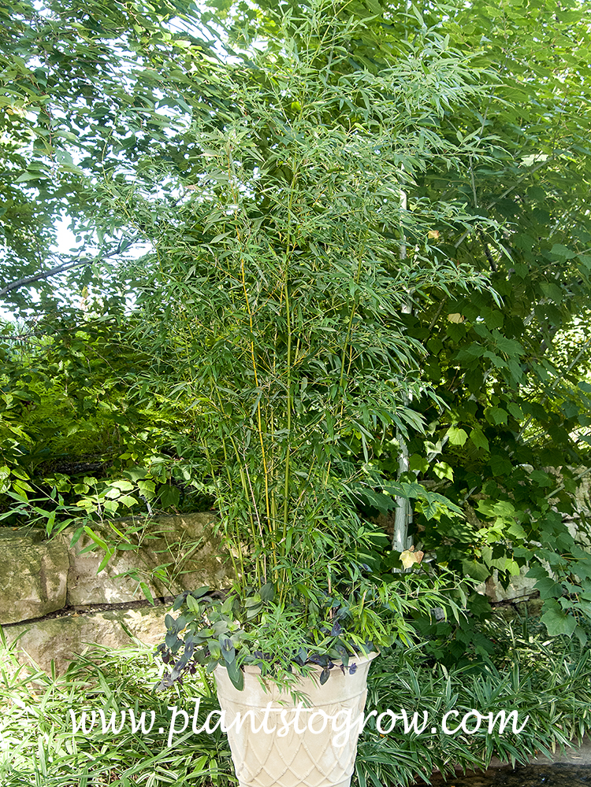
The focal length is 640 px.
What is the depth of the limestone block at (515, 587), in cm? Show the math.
Opposite edges: (485, 588), (536, 580)
Actual size ≈ 25.7 cm
Size in pixels = sqrt((536 - 485)^2 + (588 - 580)^2) = 52 px
Depth = focal length * actual size / size in pixels = 640 * 25.7 / 52 = 316.3 cm
